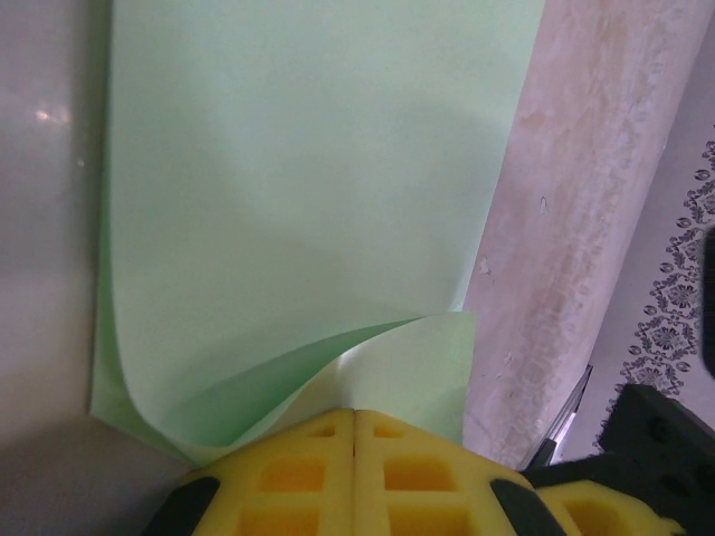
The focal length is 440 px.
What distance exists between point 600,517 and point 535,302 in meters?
0.133

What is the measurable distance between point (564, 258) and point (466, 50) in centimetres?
17.6

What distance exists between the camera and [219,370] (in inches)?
2.50

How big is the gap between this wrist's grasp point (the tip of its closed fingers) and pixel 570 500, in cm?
5.0

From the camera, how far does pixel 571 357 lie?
15.96 inches

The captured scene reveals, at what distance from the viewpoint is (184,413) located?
0.061m

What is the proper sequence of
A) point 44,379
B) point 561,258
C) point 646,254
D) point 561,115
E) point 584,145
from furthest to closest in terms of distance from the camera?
point 646,254
point 561,258
point 584,145
point 561,115
point 44,379

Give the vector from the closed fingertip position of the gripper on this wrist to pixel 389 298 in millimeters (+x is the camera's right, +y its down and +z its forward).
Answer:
(8, -28, 2)

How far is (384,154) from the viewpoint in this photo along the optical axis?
7.9cm

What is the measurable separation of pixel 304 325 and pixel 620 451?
110 mm

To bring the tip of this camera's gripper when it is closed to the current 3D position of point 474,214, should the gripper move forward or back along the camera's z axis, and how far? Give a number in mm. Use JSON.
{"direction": "forward", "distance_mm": 24}

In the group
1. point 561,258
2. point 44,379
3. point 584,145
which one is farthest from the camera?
point 561,258

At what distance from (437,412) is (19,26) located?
115 mm

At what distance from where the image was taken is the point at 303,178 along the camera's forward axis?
6.5 centimetres

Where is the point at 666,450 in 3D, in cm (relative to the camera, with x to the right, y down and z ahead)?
(8.2, 4.6, 11.3)

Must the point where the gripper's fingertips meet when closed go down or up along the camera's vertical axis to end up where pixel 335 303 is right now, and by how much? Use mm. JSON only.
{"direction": "up", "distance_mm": 29}

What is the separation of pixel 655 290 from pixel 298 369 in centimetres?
63.2

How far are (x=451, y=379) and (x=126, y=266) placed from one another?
97 mm

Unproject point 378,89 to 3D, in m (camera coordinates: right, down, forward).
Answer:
(0.005, -0.030, 0.072)

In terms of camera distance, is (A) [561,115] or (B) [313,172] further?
(A) [561,115]

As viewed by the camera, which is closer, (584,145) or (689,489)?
(689,489)

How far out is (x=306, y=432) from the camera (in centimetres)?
7.9

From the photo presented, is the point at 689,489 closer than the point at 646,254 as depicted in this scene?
Yes

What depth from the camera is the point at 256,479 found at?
0.213ft

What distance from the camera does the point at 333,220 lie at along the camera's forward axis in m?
0.073

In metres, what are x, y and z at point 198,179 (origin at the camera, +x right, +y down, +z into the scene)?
(-0.018, -0.011, 0.052)

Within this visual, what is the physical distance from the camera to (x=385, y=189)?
8.2 centimetres
